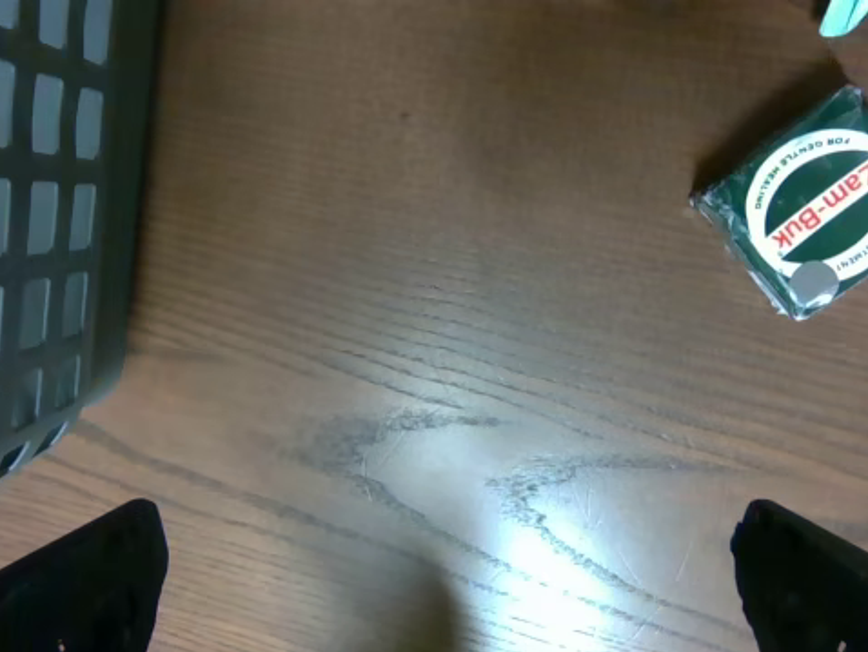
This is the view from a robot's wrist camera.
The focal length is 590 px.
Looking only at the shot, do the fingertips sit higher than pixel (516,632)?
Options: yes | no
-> yes
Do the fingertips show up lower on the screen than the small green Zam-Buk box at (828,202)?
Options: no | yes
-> yes
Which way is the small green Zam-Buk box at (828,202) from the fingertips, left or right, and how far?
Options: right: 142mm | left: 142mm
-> right: 142mm
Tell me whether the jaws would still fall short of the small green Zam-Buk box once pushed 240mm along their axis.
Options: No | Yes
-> No
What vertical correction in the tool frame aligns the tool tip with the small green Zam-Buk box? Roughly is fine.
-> Up: 19mm
